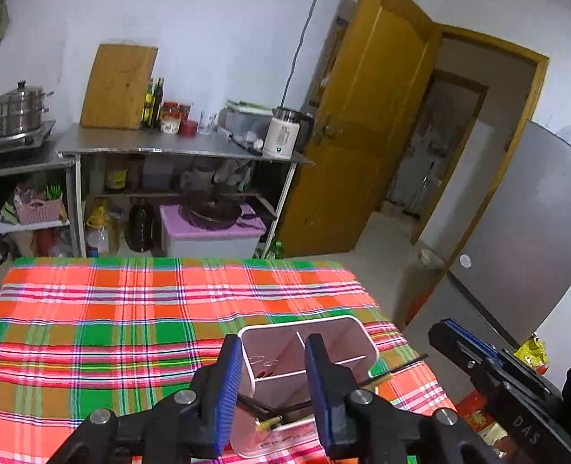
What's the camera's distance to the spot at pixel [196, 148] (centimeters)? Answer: Close to 115.1 cm.
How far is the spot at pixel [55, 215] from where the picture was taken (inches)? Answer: 34.8 in, roughly.
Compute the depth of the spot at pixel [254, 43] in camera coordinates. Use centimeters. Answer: The camera is 136.0 cm from the spot at pixel [254, 43].
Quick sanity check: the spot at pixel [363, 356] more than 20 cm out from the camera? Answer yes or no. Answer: yes
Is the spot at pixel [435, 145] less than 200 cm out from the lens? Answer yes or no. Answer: no
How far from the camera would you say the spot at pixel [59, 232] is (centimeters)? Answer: 104.6 cm from the camera.
